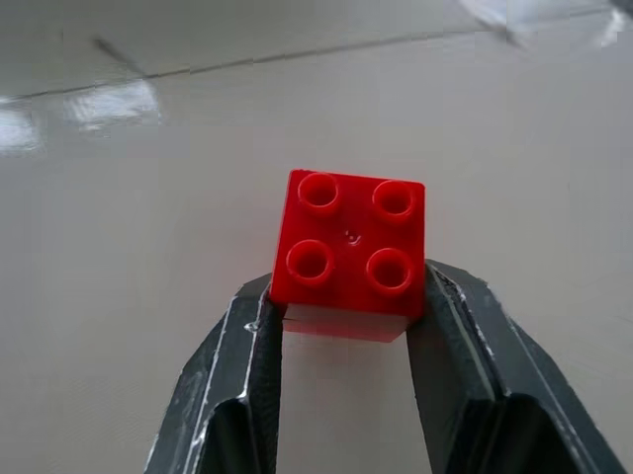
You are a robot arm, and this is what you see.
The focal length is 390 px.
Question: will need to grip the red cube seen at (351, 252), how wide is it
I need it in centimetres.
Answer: 3.0 cm or so.

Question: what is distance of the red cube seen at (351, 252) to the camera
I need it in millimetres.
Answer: 82 mm, roughly.

